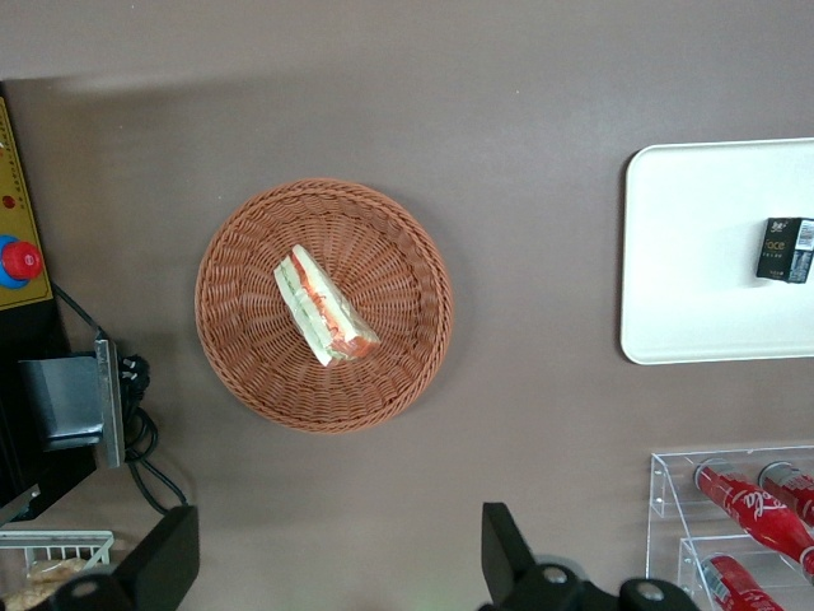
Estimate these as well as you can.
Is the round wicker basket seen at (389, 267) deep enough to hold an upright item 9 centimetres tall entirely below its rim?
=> nope
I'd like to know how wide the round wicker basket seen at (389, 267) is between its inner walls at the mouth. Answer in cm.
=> 27
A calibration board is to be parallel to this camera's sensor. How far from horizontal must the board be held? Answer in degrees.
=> 10
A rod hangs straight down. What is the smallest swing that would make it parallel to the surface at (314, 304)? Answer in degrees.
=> 53
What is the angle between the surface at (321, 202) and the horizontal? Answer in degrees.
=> 59
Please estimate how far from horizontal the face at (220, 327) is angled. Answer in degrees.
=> 60
